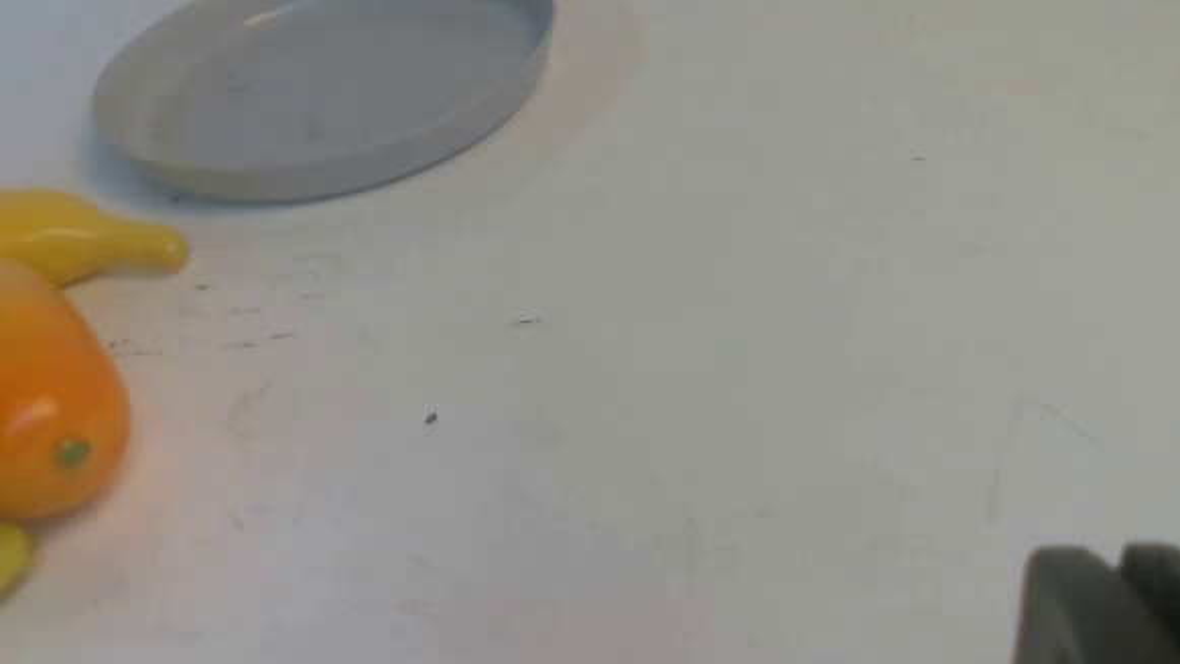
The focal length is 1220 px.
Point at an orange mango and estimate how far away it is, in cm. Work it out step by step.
Position in the image: (66, 409)
Edges: (64, 299), (64, 510)
Span in pixels = 510 − 299 = 211 px
Physical span ≈ 5.6 cm
Depth = focal length × physical span ÷ span in pixels = 1220 × 5.6 ÷ 211 = 32.4 cm
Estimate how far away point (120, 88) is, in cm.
48.5
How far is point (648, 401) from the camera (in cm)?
33.5
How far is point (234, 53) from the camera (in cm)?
51.8
